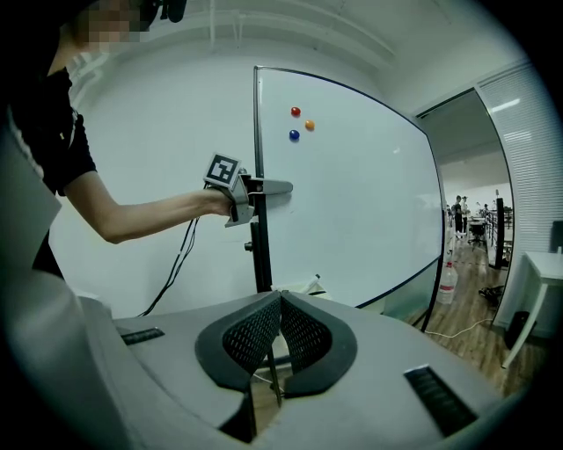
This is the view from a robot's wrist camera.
Give the depth of the board at (352, 203) relative to the camera. Give it in millimetres. Answer in JSON.
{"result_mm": 387}

Does pixel (180, 221) lie farther from the camera than pixel (355, 228)? Answer in JSON.
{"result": false}

Please tell me the depth of pixel (209, 289) as seen from the camera. Give it in millimetres. Answer in JSON.
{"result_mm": 664}

I'd like the distance from the camera to pixel (201, 305). Give it in millimetres. Answer in JSON.
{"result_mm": 644}

When you look at this photo, can you tell me which of the two, pixel (218, 162) or pixel (197, 292), is positioned farther away from the camera that took it? Answer in JSON.
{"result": "pixel (197, 292)"}

What's the camera depth reading for pixel (331, 153) (millimetres)? Answer in JSON.
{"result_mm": 372}

How far is pixel (209, 289) from the board at (352, 203) (millimetres)? Answer in JSON.
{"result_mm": 820}

